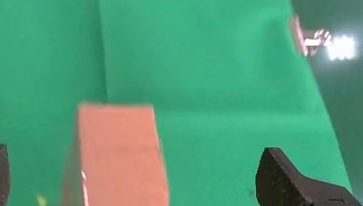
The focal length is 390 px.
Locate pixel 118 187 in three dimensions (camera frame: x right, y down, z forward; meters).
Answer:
(-0.035, 0.047, 0.214)

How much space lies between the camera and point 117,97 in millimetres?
533

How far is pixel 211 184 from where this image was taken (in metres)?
0.508

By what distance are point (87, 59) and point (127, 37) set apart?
7.5cm

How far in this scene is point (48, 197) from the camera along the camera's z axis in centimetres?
43.6

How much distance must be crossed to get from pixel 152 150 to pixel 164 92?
12.97 inches

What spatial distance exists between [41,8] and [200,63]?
25.5cm

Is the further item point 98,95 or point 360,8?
point 360,8

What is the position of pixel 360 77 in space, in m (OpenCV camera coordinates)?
(0.267, -0.038, 0.660)

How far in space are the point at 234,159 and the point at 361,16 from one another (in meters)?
0.370

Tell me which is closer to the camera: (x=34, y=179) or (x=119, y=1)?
(x=34, y=179)

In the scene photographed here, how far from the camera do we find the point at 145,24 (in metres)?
0.614

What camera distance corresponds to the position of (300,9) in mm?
704

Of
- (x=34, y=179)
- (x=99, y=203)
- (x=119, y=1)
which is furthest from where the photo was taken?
(x=119, y=1)

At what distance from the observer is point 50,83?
518 millimetres

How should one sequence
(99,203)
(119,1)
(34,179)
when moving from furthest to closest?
(119,1), (34,179), (99,203)

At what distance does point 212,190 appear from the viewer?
504 mm

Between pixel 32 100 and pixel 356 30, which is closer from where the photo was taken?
pixel 32 100

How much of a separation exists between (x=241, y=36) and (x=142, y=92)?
0.197 m

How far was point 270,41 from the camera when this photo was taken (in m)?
0.655

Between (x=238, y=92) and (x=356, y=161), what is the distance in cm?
18.4

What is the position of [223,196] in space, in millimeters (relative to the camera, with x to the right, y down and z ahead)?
(51, 118, 503)

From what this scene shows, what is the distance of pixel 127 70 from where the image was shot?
56.3cm
